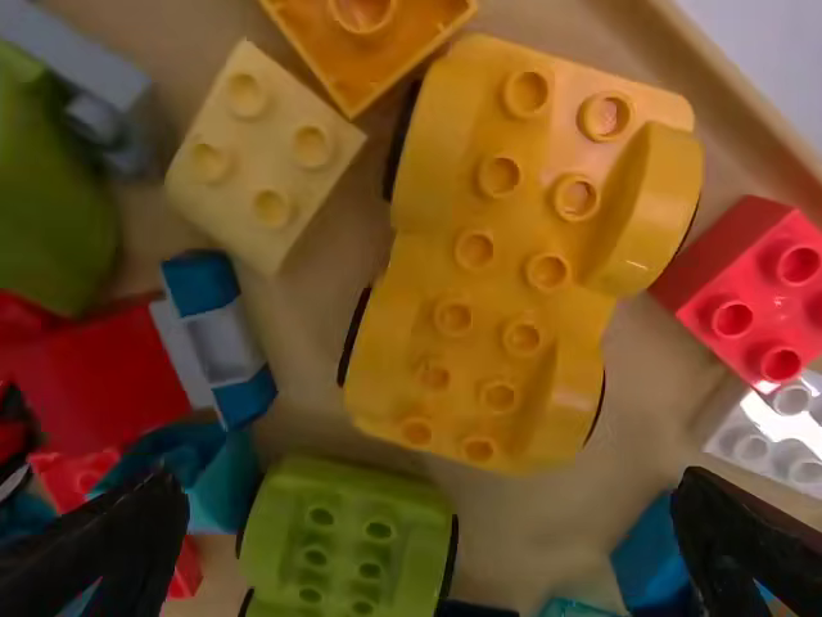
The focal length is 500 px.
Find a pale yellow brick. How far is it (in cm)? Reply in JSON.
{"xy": [263, 154], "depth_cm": 10.7}
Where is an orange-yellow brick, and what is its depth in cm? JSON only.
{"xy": [374, 44], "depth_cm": 9.6}
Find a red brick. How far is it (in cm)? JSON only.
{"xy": [758, 289], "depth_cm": 10.7}
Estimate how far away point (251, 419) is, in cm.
14.0
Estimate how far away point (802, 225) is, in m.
0.10
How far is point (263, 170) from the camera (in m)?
0.11
